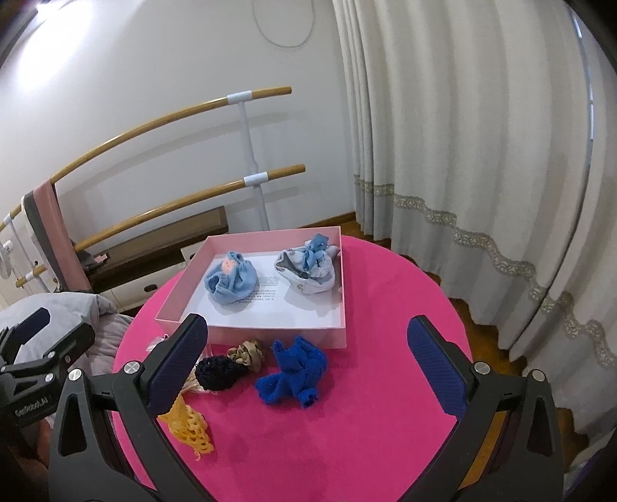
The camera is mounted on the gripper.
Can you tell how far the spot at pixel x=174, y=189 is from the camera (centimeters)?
145.9 cm from the camera.
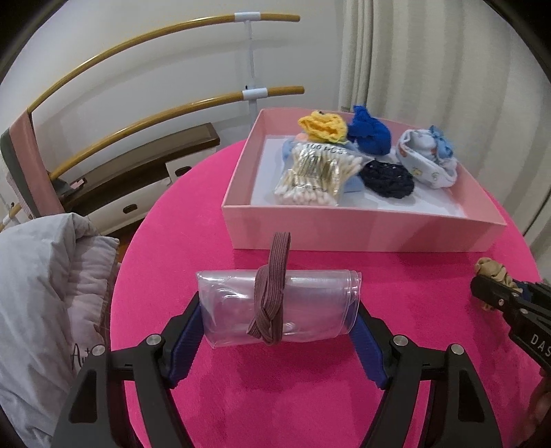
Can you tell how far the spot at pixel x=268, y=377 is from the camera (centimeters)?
13.3 cm from the camera.
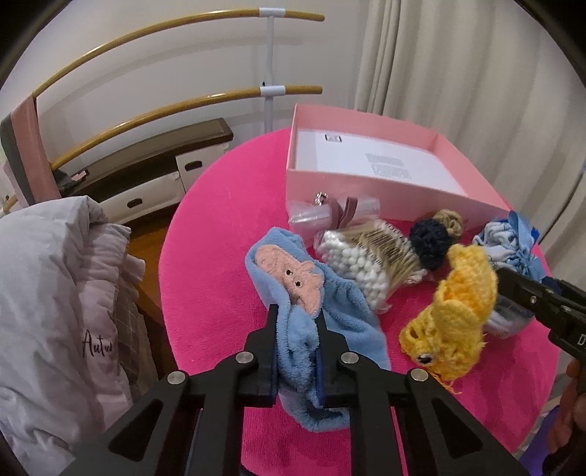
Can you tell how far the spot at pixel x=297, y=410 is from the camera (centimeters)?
9.2 cm from the camera.
